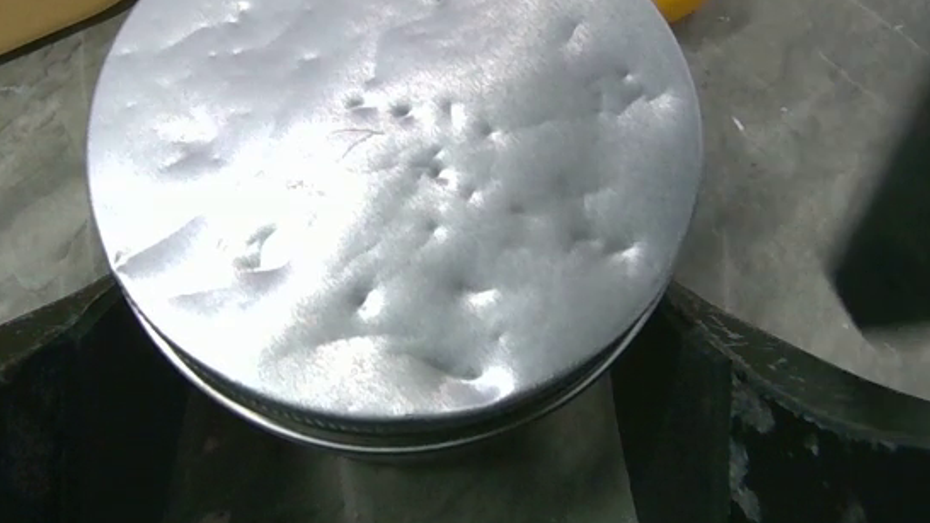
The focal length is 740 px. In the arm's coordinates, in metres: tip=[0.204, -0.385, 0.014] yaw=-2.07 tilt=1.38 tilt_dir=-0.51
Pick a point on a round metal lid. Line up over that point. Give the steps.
Round metal lid: at (396, 121)
Spot straight below the gripper: (407, 254)
Offset right in the image ≈ -0.004 m
Offset up in the image ≈ -0.005 m, after correcting for the viewing angle (in raw pixels, the point is above the landing spot)
Image right, in the arm's axes = (cos(yaw), sin(yaw)) = (cos(-2.07), sin(-2.07)) = (-0.479, -0.878)
Image up, in the arm's axes = (-sin(yaw), cos(yaw)) = (0.878, -0.479)
Move = offset right × image right + offset up × image up = -0.004 × (-0.479, -0.878) + (-0.005) × (0.878, -0.479) = (-0.002, 0.006) m
Target = tip + move = (0.204, -0.385) + (-0.002, 0.006) = (0.202, -0.379) m
Distance to move = √((-0.002)² + 0.006²) = 0.006 m
Lined up before moving (within 0.02 m)? 0.006 < 0.02, so yes
